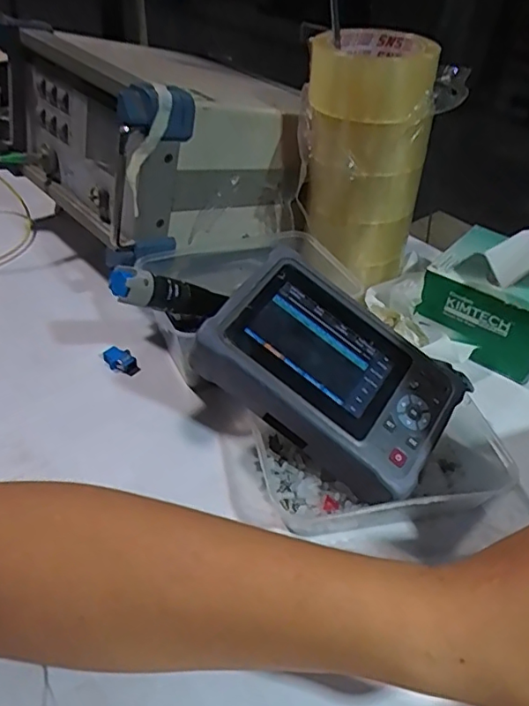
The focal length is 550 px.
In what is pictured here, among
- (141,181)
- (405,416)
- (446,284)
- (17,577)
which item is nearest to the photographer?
(17,577)

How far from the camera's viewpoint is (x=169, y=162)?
45.4cm

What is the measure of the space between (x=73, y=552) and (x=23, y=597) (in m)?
0.028

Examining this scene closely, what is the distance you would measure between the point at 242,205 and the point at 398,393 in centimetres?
25.6

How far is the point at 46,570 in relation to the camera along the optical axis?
0.798ft

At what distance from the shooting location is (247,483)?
393mm

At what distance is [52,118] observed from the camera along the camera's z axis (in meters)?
0.558

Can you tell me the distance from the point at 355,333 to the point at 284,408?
7.6 centimetres

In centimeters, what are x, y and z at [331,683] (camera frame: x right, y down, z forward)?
(3.7, 17.8, 29.3)

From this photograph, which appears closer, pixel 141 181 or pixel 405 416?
pixel 405 416

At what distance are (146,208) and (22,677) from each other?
33.9cm

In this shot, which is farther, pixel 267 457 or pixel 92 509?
pixel 267 457

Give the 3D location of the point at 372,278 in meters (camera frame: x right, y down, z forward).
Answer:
(0.109, -0.075, 0.556)

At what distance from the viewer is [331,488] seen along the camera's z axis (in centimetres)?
38.7

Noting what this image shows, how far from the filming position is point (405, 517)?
37.3cm

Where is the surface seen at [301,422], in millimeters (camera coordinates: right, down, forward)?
(24, 46, 361)

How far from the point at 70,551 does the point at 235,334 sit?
0.167 meters

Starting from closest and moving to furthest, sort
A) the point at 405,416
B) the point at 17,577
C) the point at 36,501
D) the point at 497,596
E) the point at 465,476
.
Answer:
the point at 497,596 < the point at 17,577 < the point at 36,501 < the point at 405,416 < the point at 465,476

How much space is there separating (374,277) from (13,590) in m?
0.423

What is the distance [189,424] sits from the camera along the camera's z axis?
1.431 feet

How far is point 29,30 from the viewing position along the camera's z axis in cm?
56.0

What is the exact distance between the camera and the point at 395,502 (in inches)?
13.49

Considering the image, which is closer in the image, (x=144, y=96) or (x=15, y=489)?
(x=15, y=489)
